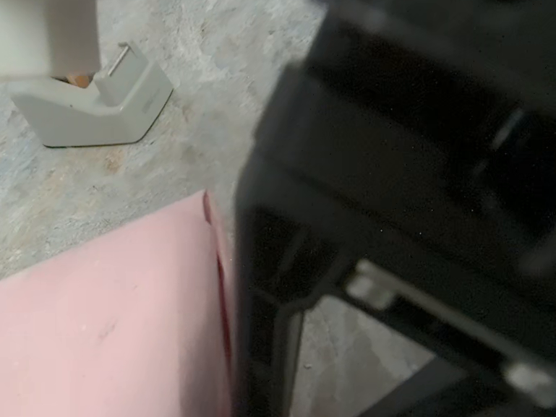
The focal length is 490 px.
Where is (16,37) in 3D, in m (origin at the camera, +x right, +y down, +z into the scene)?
(-0.040, -0.025, 0.069)

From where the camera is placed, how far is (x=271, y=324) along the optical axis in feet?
0.241

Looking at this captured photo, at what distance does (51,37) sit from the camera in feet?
0.240

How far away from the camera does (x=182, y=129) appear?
303 mm

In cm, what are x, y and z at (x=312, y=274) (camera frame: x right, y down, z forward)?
(0.4, 0.9, 6.9)

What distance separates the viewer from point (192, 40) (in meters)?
0.368

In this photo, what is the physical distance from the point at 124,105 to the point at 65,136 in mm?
70

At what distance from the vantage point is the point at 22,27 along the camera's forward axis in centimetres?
7.0

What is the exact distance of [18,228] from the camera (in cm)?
30.7

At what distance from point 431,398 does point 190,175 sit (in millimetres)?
198

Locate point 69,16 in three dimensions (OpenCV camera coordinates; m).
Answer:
(-0.034, -0.029, 0.077)

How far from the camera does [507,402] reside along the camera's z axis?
0.082m

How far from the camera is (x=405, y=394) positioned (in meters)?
0.102

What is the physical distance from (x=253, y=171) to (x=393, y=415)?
6.2 cm

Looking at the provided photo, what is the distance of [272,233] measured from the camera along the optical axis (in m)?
0.066
